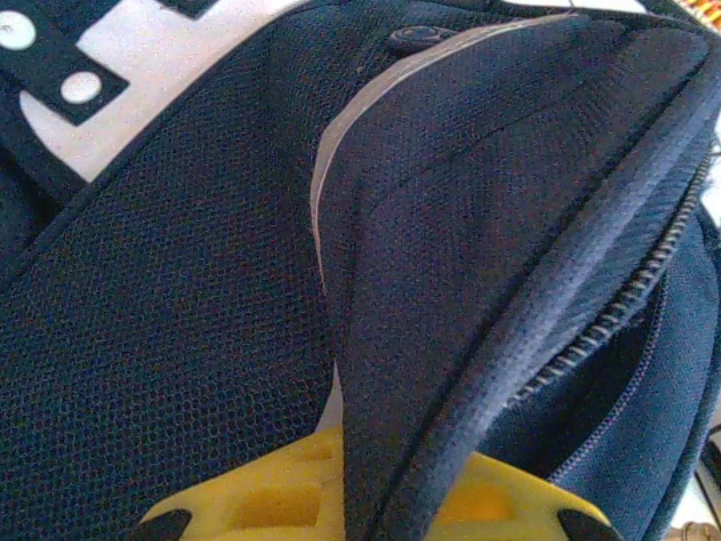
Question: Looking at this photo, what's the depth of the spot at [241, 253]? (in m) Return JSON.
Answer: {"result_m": 0.154}

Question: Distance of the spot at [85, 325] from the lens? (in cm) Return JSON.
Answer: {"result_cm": 14.8}

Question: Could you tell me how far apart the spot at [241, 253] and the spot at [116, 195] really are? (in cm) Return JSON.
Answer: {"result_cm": 5.0}

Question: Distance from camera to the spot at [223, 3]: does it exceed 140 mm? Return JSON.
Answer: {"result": true}

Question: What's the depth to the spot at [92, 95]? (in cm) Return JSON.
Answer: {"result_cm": 19.4}

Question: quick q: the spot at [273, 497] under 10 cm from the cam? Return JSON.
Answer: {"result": true}

